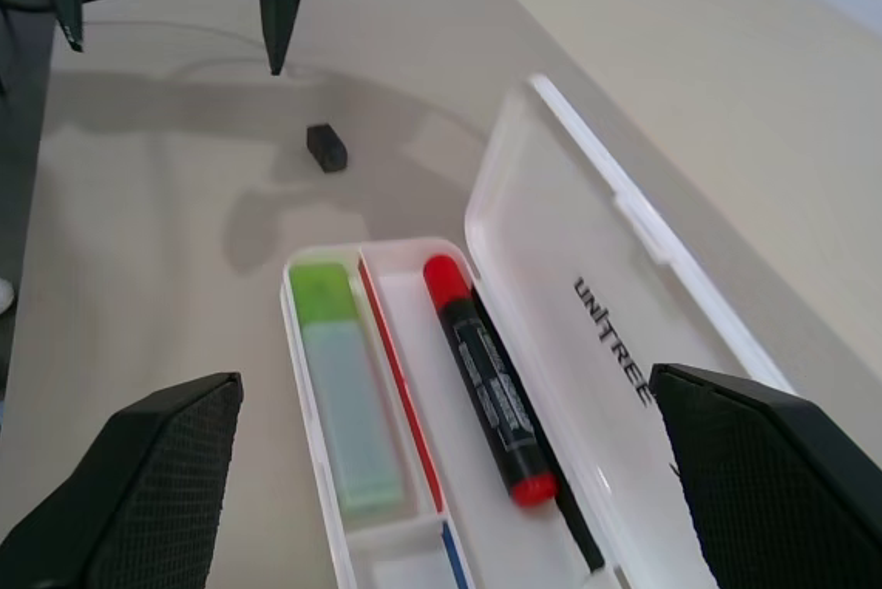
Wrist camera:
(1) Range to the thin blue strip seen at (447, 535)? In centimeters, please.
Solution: Around 21.3 centimeters.
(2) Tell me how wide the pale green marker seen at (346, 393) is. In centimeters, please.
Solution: Around 2.4 centimeters.
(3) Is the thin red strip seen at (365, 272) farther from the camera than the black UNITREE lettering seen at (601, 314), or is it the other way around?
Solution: The thin red strip.
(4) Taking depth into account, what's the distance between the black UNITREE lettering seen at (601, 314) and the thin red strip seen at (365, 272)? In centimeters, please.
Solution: Around 11.2 centimeters.
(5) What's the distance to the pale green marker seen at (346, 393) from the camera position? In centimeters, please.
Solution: Around 24.7 centimeters.
